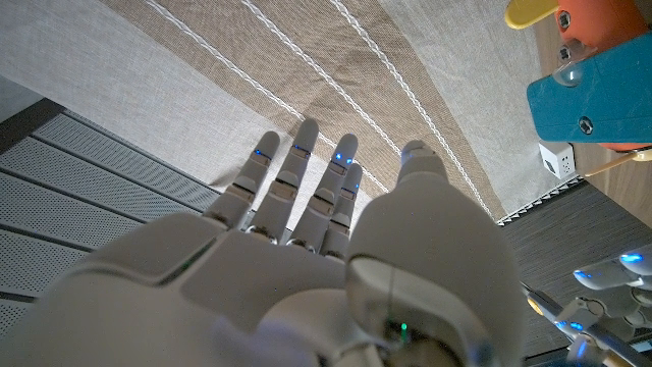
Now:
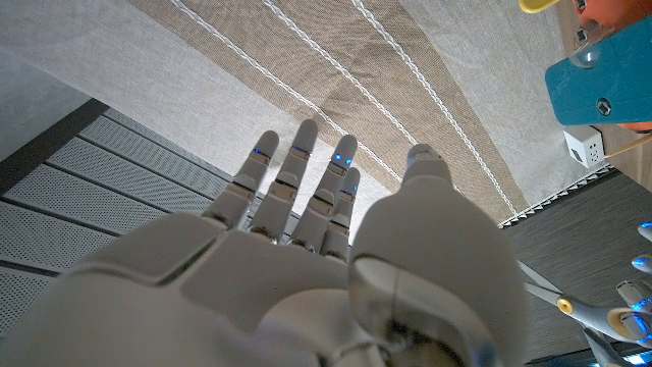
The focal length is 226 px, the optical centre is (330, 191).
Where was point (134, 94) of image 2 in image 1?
[93, 93]
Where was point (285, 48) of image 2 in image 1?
[265, 51]
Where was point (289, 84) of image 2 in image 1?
[269, 88]
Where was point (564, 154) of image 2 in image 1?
[539, 165]
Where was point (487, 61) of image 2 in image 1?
[469, 74]
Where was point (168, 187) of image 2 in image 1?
[138, 192]
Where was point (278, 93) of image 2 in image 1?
[257, 97]
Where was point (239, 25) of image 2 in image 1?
[215, 24]
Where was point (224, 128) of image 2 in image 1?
[198, 134]
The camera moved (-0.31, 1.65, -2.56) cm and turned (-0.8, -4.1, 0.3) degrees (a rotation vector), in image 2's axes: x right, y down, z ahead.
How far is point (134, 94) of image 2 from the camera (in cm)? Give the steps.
Match in image 1: (93, 93)
Lens distortion: small, but non-square pixels can throw off triangulation
Depth ≈ 53.0 cm
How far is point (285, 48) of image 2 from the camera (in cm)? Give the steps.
Match in image 1: (265, 51)
Lens distortion: small, but non-square pixels can throw off triangulation
Depth ≈ 49.3 cm
